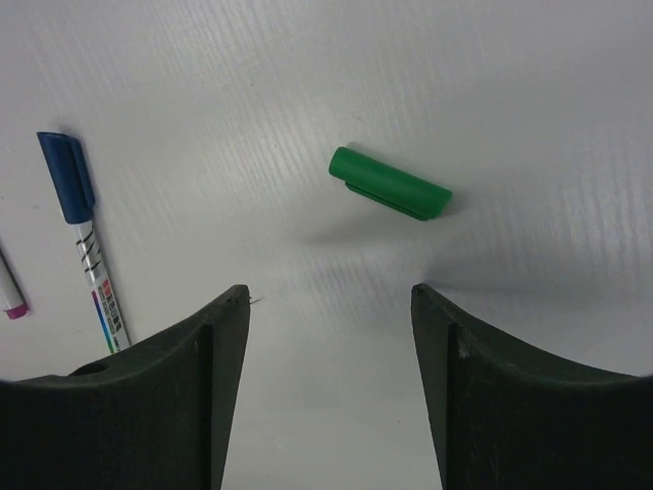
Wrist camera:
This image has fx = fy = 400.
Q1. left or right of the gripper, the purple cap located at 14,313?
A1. Going by the photo, left.

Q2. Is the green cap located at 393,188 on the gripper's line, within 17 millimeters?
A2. no

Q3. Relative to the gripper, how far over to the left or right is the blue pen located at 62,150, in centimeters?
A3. Roughly 11.8 centimeters to the left for the blue pen located at 62,150.

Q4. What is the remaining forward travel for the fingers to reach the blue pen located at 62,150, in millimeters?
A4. 62 millimeters.

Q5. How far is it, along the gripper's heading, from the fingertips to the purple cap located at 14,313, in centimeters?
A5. Looks like 3.7 centimeters.

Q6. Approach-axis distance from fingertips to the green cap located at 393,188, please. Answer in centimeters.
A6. About 1.9 centimeters.

